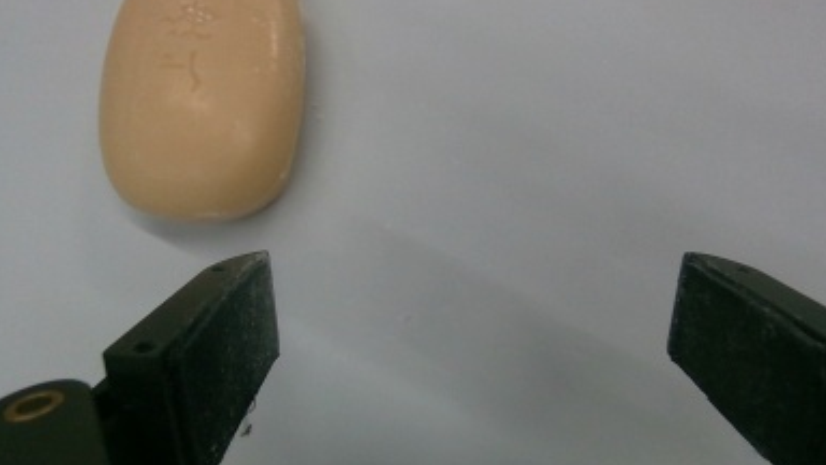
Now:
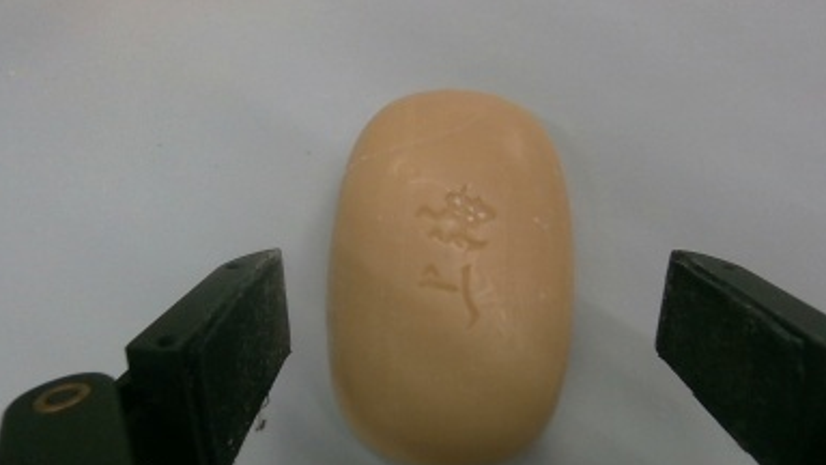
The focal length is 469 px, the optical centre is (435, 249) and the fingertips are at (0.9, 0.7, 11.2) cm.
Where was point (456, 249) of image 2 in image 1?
[187, 41]
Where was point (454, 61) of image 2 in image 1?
out of view
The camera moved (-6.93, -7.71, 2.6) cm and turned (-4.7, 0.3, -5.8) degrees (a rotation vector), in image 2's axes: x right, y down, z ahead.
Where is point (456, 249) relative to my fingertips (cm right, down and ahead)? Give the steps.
Same point in image 1: (187, 41)
Lens distortion: small
With the camera's turn undone = (187, 41) rotated by (4.7, -0.3, 5.8) degrees = (198, -33)
Shift in y = -33 - 249 = -282 px
Pixels from centre = -33 - 249 = -282 px
Depth = (focal length · move down - pixels from centre · move ahead) / shift = (469 · (-7.71) - (-282) · 2.6) / (-282) = (-3615.99 - (-733.2)) / (-282) = -2882.79 / (-282) = 10.2 cm
Right of the camera = (x - centre x) · depth / focal length = (456 - 435) · 10.2 / 469 = 0.5 cm
Down from the camera = (y - centre y) · depth / focal length = (249 - 249) · 10.2 / 469 = 0.0 cm
From the fingertips = (right, down, depth) - fingertips = (0.5, 0.0, 10.2) - (0.9, 0.7, 11.2) = (-0.4, -0.7, -1.0) cm
If I closed now, would that point be between the fingertips? yes
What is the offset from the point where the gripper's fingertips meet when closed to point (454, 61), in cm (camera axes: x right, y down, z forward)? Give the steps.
Same point in image 1: out of view, so can't triangulate
Estimated depth ≈ 13.8 cm
Right of the camera = (x - centre x) · depth / focal length = (454 - 435) · 13.8 / 469 = 0.6 cm
Down from the camera = (y - centre y) · depth / focal length = (61 - 249) · 13.8 / 469 = -5.5 cm
From the fingertips = (right, down, depth) - fingertips = (0.6, -5.5, 13.8) - (0.9, 0.7, 11.2) = (-0.3, -6.2, 2.6) cm
If I closed now, would that point be between the fingertips? no
